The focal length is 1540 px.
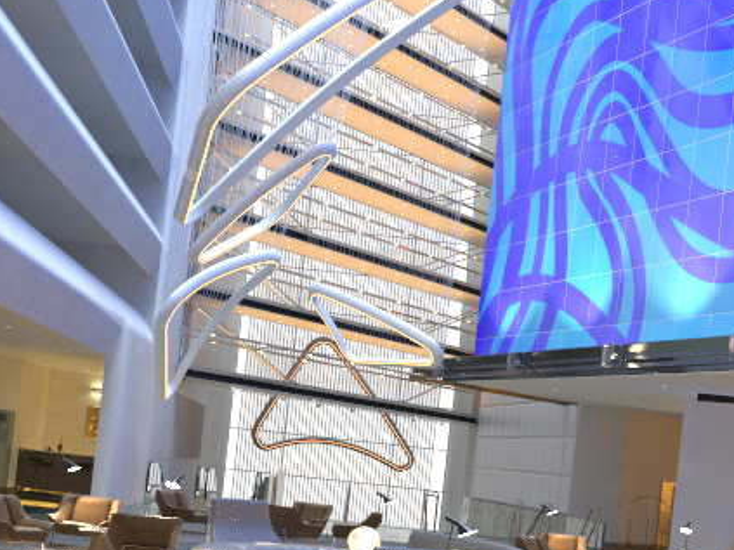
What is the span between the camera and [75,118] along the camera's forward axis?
27100mm

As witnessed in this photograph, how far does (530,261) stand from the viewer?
136 ft

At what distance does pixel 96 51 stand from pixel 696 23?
1367cm

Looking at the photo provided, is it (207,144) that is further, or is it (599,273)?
(599,273)

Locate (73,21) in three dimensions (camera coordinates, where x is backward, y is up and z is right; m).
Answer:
(-26.73, 4.29, -5.00)

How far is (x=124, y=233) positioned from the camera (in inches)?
1362

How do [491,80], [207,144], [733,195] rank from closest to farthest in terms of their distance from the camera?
[207,144], [733,195], [491,80]

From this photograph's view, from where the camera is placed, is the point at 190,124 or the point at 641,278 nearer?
the point at 190,124

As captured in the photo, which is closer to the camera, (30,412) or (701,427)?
(701,427)

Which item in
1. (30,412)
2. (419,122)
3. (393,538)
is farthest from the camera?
(419,122)

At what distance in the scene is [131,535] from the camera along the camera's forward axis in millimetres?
18511

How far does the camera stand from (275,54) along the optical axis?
26620 mm

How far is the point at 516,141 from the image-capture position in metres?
43.5

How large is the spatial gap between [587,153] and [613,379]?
6.28m

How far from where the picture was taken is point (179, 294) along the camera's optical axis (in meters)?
35.1

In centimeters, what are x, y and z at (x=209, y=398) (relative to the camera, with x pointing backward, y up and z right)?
(-6079, -488, -627)

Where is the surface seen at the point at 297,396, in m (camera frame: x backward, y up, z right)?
(-51.97, -4.11, -2.35)

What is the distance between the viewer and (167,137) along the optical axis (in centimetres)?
3919

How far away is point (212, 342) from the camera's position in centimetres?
4799

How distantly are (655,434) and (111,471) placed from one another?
21.7 meters

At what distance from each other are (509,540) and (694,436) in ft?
25.1

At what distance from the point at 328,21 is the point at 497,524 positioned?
33135 mm

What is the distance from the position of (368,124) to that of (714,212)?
25886 mm
